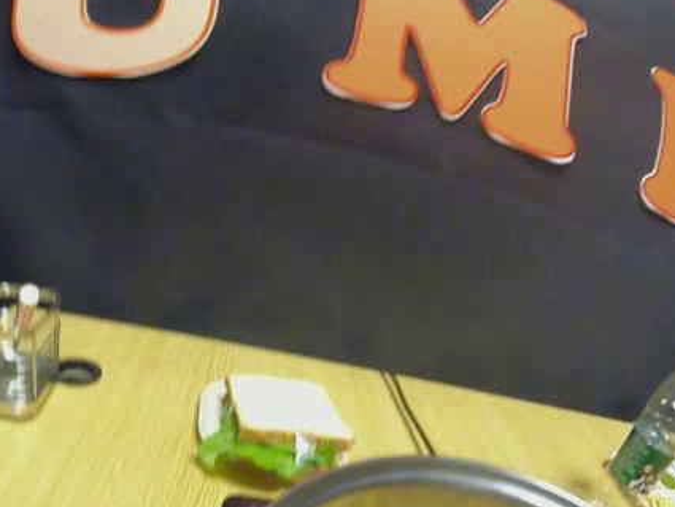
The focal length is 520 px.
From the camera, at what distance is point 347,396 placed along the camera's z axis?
569 mm

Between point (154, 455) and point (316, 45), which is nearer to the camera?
point (154, 455)

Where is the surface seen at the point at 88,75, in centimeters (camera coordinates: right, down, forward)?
(-30.2, -29.4, 60.0)

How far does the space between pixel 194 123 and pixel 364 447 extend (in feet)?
1.60

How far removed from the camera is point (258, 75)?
63.2cm

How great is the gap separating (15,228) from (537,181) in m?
0.77

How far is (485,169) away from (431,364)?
34.3 centimetres

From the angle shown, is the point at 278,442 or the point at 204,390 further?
the point at 204,390

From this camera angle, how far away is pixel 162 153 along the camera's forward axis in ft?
2.10

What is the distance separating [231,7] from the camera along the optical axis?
1.985ft

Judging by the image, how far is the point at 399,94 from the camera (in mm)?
658

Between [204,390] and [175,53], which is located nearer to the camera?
[204,390]

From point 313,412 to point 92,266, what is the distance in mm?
429

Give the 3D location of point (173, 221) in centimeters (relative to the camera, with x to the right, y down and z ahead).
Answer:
(-21.8, -5.2, 66.7)

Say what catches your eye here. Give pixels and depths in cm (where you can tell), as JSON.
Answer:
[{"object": "sandwich", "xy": [278, 426], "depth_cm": 39.6}, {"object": "wire holder", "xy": [8, 348]}]

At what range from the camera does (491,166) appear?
0.70 meters

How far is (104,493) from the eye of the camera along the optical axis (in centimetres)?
29.9

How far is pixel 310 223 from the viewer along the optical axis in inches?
27.28
